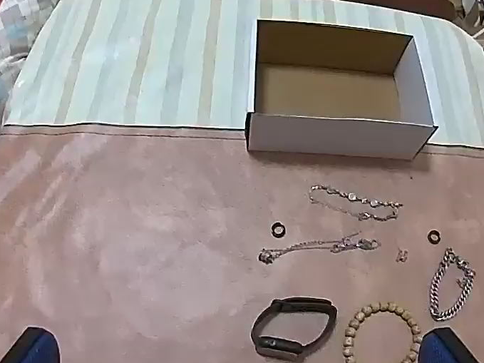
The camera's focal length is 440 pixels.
Which way, left or right, should you tell someone standing in front of the camera and facing it to turn so the white cardboard box near [341, 90] is straight ahead?

left

If this image were split down the middle into two tiles, which tile would lack the part of the striped cloth near [152, 58], right or left?

right

